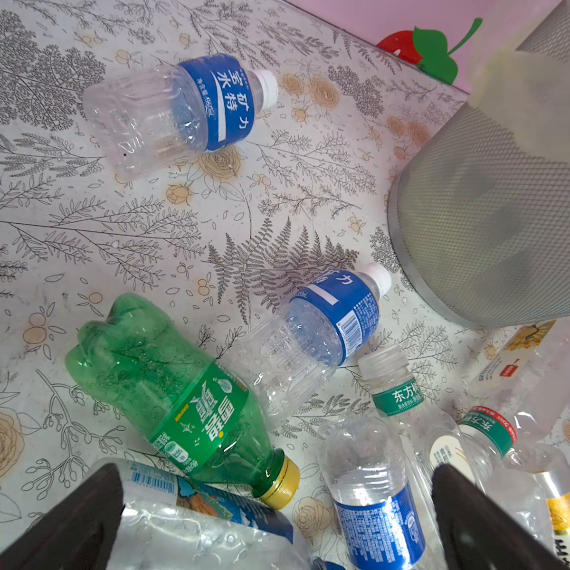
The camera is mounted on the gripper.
Rotating the image by a full turn, which half holds the whole green bottle at (136, 365), right or left?
A: right
B: left
B

Should the camera swing right or left to carry the whole green bottle at (136, 365) away from the centre of the view?
A: right
B: left
A

